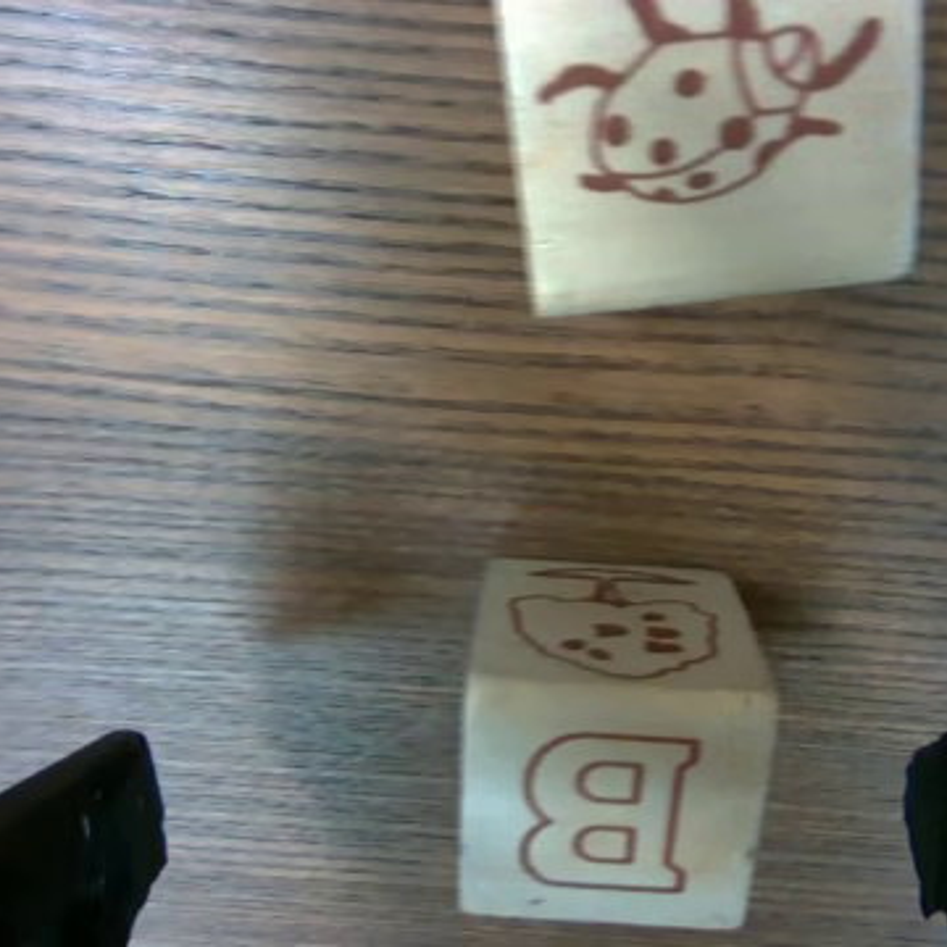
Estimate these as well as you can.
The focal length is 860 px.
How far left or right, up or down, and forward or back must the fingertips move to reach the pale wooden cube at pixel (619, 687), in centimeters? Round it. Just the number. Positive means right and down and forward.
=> +1, -2, -1
